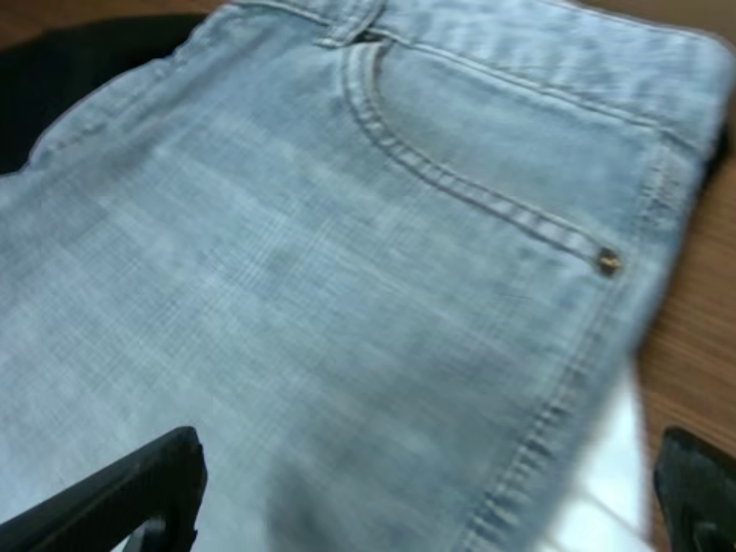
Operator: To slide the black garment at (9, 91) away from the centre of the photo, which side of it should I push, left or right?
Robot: right
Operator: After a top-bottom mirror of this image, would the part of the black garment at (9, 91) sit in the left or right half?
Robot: left
